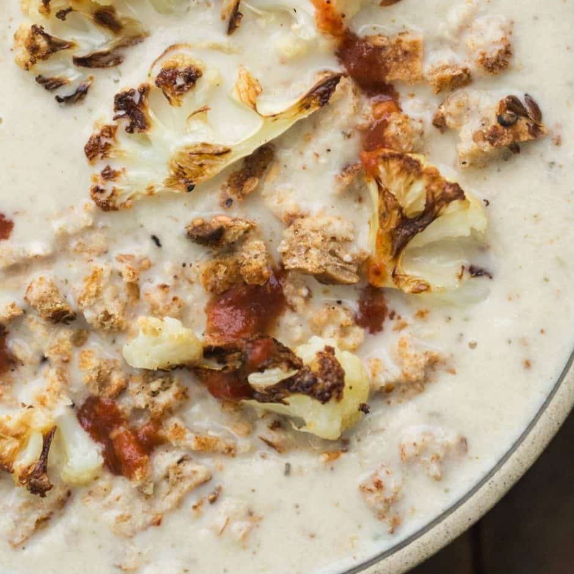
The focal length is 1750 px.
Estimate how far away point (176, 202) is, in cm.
30.7
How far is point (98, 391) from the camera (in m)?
0.31
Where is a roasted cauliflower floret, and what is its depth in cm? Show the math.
Position in the image: (181, 131)
Opposite edges: (90, 161), (336, 75)
Apparent span = sqrt((336 - 90)**2 + (161 - 75)**2) = 261 px
Actual span ~ 4.5 cm
Distance from the camera = focal length * actual span / apparent span = 1750 * 4.5 / 261 = 30.2 cm
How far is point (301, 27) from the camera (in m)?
0.30
